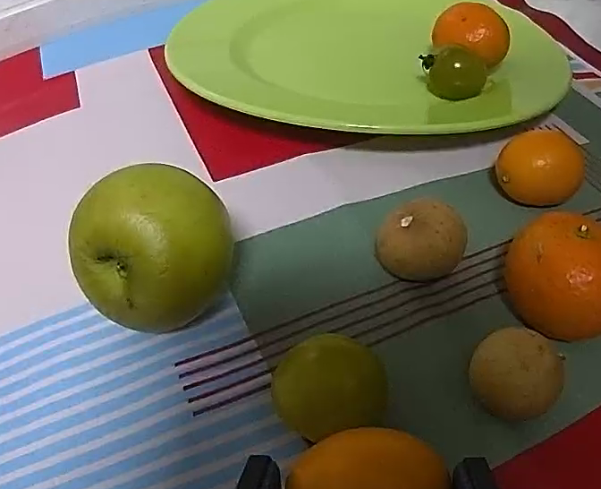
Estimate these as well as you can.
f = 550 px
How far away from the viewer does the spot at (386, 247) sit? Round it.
Approximately 0.17 m
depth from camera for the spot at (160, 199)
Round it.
Approximately 0.15 m
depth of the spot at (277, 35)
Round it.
Approximately 0.31 m
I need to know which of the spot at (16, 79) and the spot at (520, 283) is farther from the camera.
The spot at (16, 79)
